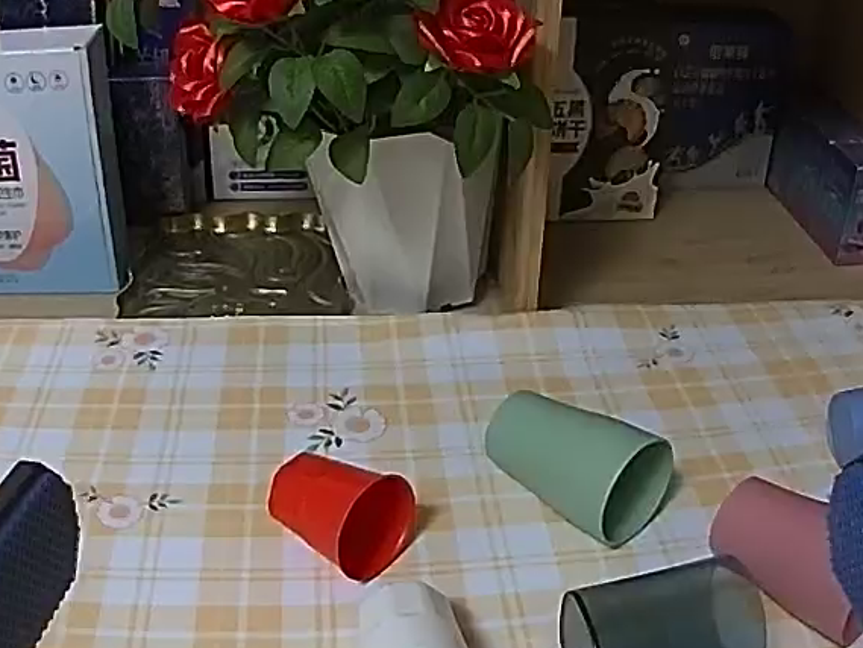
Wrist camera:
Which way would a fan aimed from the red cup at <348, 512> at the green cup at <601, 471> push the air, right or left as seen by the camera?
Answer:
right
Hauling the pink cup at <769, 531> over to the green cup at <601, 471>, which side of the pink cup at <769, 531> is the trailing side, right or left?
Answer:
right
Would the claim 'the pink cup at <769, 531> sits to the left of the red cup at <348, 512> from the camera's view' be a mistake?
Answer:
yes
